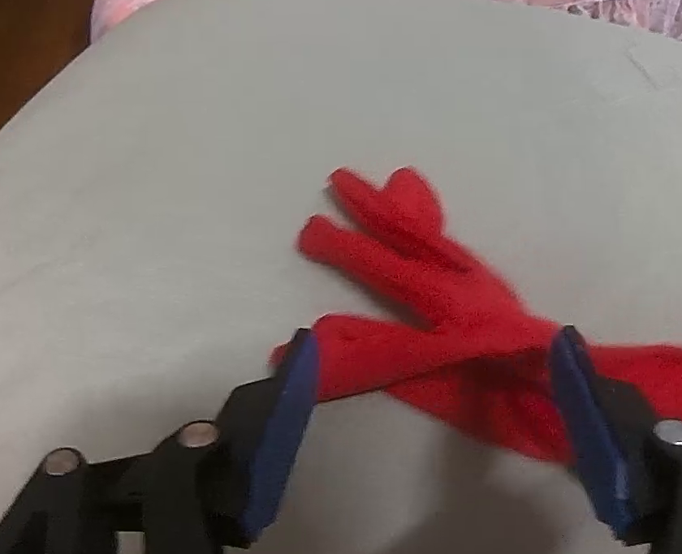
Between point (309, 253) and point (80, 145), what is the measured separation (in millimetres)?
155

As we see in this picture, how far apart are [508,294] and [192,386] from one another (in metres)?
0.111

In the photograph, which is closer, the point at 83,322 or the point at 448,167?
the point at 83,322

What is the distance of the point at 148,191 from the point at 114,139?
5.4 cm

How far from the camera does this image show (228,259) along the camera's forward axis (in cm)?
19.5

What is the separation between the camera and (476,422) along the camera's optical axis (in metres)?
0.149

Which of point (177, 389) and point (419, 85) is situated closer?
point (177, 389)

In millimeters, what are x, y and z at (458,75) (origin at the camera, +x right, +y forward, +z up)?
(70, 279, 123)

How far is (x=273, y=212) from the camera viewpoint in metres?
0.210

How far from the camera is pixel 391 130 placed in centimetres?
24.6

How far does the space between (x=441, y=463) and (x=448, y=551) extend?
1.12 inches

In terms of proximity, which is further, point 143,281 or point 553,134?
point 553,134

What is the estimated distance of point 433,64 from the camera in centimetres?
28.6

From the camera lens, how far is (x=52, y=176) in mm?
228

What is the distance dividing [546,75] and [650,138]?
81 millimetres

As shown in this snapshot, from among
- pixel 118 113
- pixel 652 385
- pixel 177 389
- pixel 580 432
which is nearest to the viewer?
pixel 580 432

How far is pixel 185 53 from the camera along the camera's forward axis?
0.303 metres

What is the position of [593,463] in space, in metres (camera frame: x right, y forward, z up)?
(0.042, 0.075, -0.034)

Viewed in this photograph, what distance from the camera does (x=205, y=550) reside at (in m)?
0.061

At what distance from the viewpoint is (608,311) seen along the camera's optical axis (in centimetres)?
17.4

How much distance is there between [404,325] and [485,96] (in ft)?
0.556

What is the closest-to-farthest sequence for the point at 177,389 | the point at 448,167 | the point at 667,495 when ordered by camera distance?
the point at 667,495 → the point at 177,389 → the point at 448,167

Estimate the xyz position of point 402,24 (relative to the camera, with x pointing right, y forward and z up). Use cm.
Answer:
(3.9, 32.0, 17.9)
